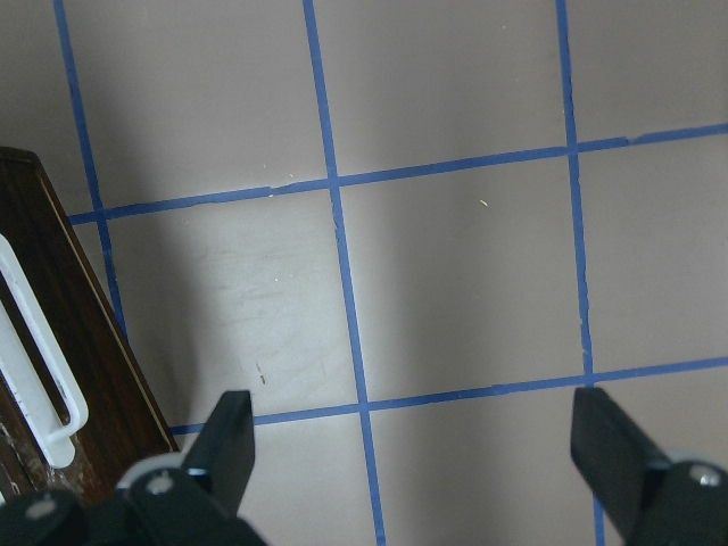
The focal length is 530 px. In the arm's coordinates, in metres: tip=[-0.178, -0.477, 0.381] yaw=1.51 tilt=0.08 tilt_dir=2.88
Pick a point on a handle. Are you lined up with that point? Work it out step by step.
Handle: pixel (49, 431)
Spot straight below the gripper: (387, 262)
Gap right in the picture ≈ -0.253 m
Gap up in the picture ≈ -0.104 m
Picture right, in the arm's axes = (cos(yaw), sin(yaw)) = (cos(1.51), sin(1.51)) = (0.061, 0.998)
Picture up, in the arm's axes = (-sin(yaw), cos(yaw)) = (-0.998, 0.061)
Move = gap right × picture right + gap up × picture up = -0.253 × (0.061, 0.998) + (-0.104) × (-0.998, 0.061) = (0.088, -0.259) m
Target = tip + move = (-0.178, -0.477) + (0.088, -0.259) = (-0.090, -0.736) m
Length of the move = √(0.088² + (-0.259)²) = 0.274 m
Lined up (within 0.02 m)? 0.274 ≥ 0.02, so no
